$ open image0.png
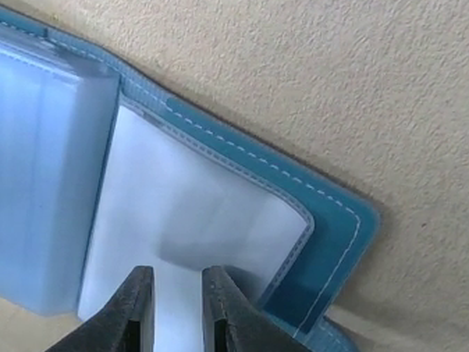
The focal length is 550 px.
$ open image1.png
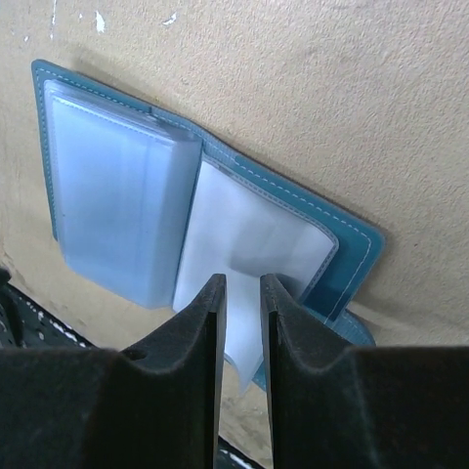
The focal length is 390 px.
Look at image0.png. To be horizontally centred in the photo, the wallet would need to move right.
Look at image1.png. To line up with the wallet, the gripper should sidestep left.
